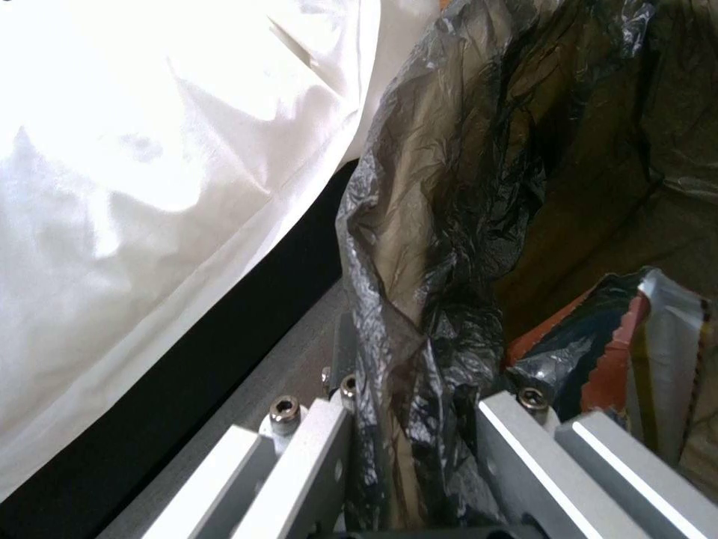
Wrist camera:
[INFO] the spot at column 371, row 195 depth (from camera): 5.0 inches.
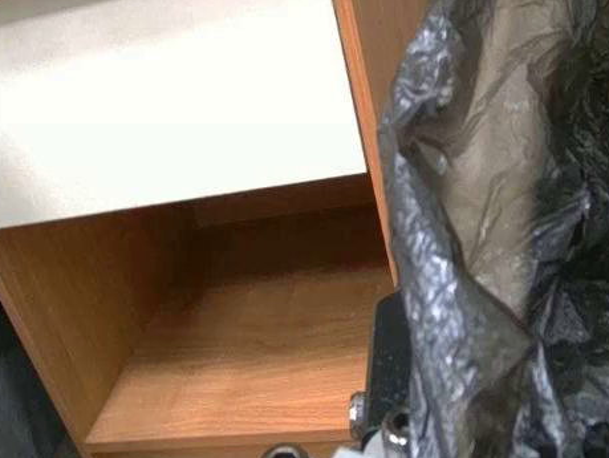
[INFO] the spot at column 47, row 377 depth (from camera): 25.2 inches.
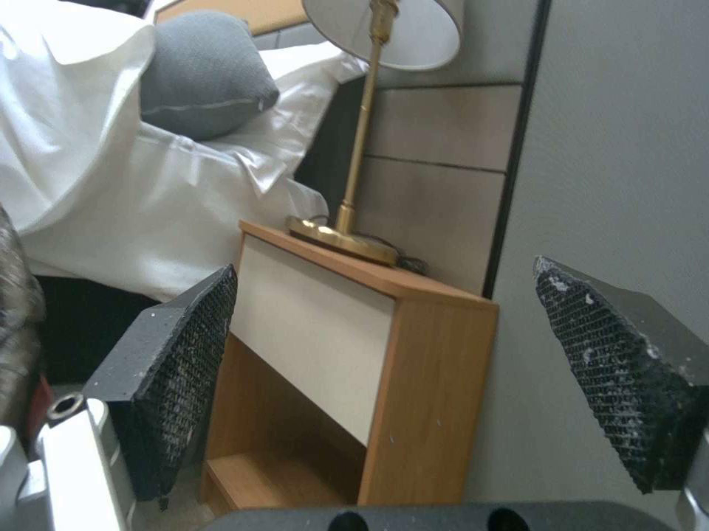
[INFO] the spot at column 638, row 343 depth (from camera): 3.2 inches.
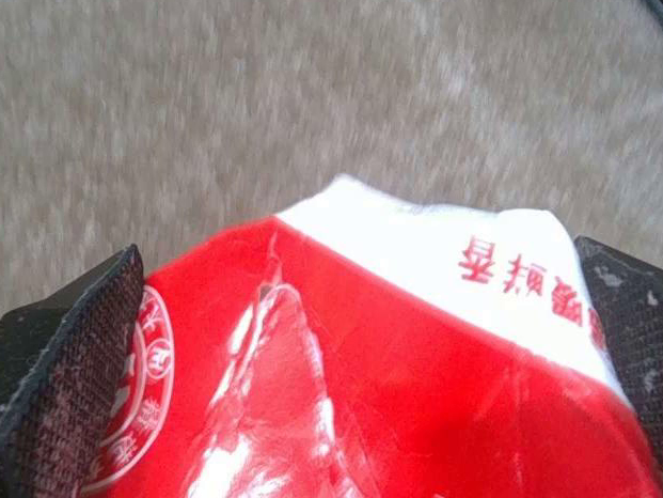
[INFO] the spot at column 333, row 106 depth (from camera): 9.0 inches.
